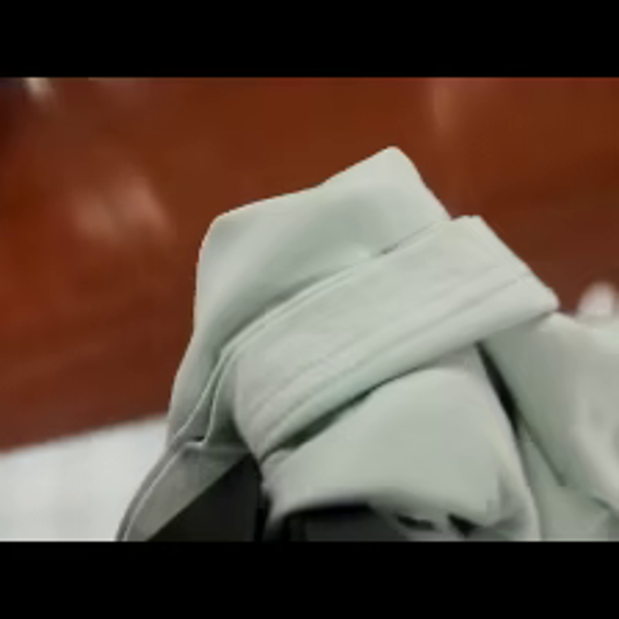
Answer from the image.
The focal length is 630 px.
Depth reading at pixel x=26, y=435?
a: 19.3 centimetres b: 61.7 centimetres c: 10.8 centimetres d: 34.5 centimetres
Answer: b: 61.7 centimetres
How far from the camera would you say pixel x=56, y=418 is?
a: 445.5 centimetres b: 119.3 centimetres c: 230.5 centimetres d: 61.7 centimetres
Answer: d: 61.7 centimetres
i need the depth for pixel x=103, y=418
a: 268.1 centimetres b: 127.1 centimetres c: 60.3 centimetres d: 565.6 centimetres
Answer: c: 60.3 centimetres
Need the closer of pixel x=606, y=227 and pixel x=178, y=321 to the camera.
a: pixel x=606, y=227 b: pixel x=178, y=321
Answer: a: pixel x=606, y=227
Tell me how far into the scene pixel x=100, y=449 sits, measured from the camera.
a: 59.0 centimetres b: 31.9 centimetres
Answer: a: 59.0 centimetres
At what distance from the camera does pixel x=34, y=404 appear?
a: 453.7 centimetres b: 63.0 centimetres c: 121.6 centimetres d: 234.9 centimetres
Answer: b: 63.0 centimetres
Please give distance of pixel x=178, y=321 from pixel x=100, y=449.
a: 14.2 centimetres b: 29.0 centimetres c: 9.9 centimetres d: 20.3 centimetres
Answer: a: 14.2 centimetres
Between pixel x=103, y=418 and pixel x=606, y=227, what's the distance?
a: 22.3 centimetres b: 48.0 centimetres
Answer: b: 48.0 centimetres
